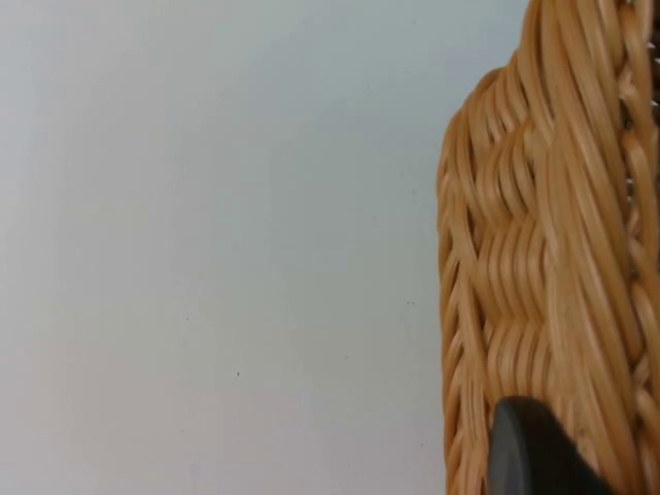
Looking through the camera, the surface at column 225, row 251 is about 261 millimeters away.
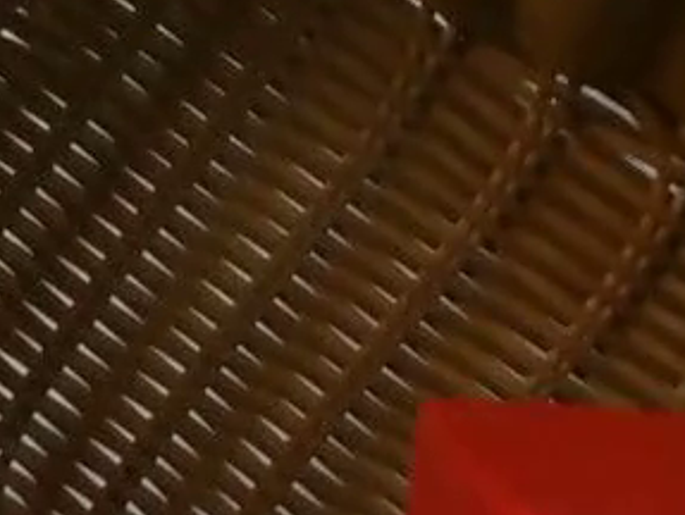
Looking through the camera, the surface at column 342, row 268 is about 267 millimeters away.
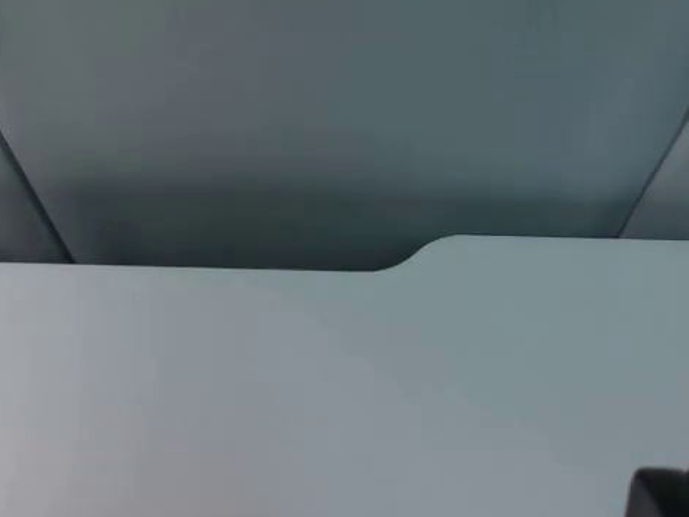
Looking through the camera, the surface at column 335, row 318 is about 555 millimeters away.
